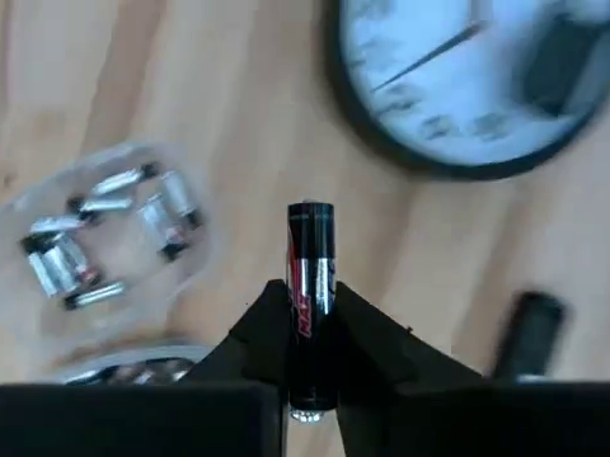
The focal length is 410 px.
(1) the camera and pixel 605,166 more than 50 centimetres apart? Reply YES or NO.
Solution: NO.
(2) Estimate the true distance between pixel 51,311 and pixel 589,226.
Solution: Approx. 44.8 centimetres.
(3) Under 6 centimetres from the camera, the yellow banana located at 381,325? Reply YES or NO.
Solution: Yellow banana not visible.
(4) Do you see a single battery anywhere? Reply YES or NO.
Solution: YES.
